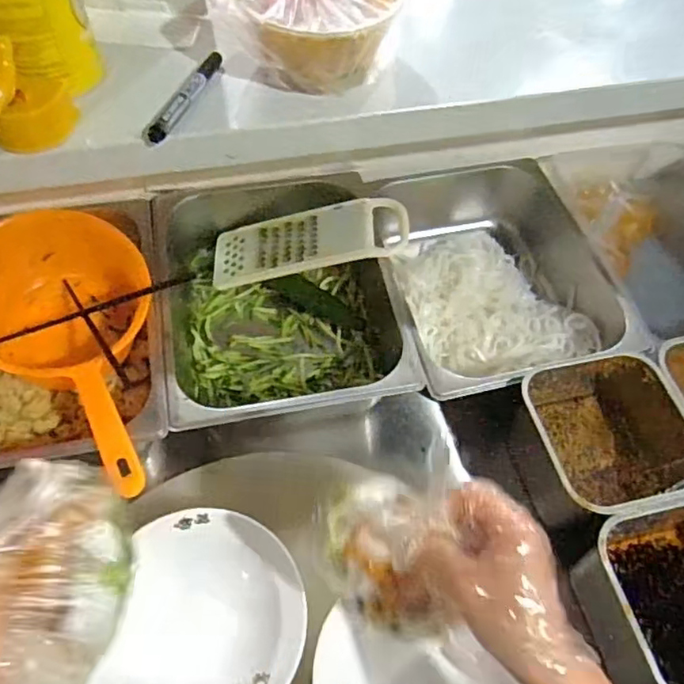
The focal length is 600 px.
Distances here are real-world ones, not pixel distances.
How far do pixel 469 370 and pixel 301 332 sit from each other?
21.2cm

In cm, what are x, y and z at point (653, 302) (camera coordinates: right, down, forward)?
(45.1, -5.7, 87.0)

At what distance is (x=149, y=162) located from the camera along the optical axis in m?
0.674

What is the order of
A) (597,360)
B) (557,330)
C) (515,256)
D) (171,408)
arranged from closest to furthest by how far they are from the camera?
(171,408) → (597,360) → (557,330) → (515,256)

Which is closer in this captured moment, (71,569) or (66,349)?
(71,569)

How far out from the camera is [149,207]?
73.5 cm

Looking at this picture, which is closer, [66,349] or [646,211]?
[66,349]

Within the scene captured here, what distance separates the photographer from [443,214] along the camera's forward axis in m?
0.870

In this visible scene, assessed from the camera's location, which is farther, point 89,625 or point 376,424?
point 376,424

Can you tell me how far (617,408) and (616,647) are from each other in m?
0.248

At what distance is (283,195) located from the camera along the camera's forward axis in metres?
0.865

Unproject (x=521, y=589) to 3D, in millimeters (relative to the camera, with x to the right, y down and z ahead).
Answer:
(110, 151, 368)

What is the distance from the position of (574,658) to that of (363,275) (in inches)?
20.64

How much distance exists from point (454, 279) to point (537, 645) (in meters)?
0.481

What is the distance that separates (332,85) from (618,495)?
526 millimetres

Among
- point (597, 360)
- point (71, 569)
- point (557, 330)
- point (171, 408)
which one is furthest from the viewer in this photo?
point (557, 330)

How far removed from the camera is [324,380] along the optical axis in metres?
0.708

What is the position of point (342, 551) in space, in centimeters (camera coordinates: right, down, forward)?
(0.0, 15.4, 44.4)

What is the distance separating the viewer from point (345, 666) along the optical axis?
0.521 m

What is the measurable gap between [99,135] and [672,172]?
0.774 m

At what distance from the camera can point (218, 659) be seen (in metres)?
0.518

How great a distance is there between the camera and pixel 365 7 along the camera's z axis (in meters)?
0.577

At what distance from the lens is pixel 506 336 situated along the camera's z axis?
72.1 cm
